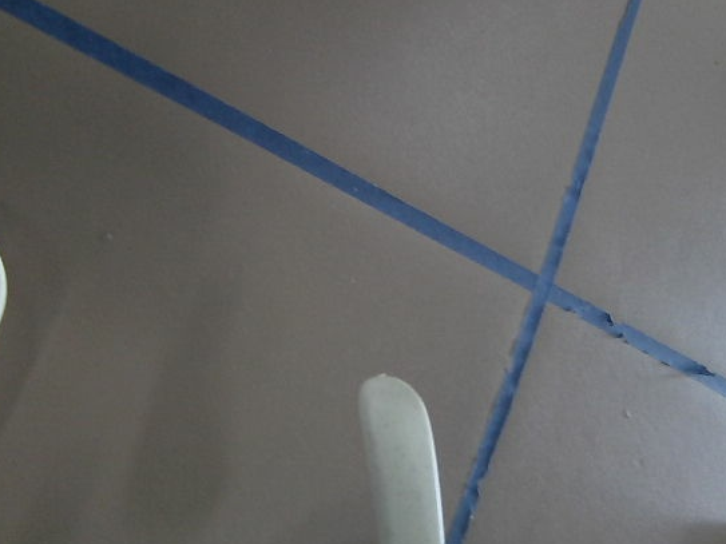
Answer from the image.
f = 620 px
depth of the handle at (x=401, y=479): 0.14 m
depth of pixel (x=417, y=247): 0.29 m
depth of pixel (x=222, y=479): 0.25 m
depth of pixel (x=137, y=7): 0.25 m
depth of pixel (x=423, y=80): 0.30 m
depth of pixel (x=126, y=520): 0.24 m
